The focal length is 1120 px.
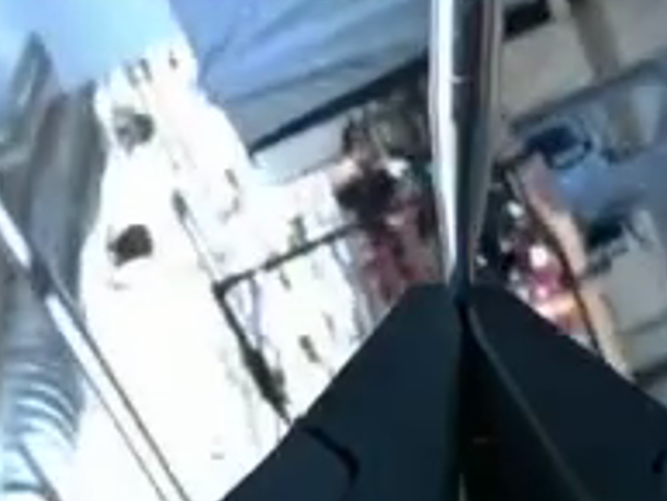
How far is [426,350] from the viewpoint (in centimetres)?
9.0

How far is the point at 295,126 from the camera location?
169.22 inches

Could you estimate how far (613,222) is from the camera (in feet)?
11.335

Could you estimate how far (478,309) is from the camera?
0.099 m

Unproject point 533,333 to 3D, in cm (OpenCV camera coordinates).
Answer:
(1.7, 0.7, 9.3)

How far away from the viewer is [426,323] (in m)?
0.096

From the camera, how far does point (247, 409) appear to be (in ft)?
14.412

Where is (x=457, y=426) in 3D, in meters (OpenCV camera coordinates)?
(0.009, 0.012, 0.078)

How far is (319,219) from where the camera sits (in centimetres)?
430.1

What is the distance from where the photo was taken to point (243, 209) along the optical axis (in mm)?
4302

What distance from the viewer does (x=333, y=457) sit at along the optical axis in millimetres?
71
